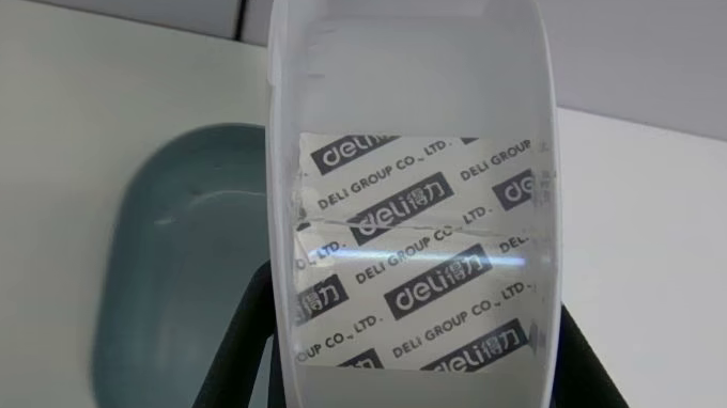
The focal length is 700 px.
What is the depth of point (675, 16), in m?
0.249
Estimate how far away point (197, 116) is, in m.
0.287
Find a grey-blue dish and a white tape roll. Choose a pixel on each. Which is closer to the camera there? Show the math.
Grey-blue dish: at (189, 246), depth ~ 27.4 cm
White tape roll: at (413, 139), depth ~ 8.5 cm
Compare the depths: 8.5 < 27.4
Answer: white tape roll
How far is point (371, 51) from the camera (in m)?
0.093
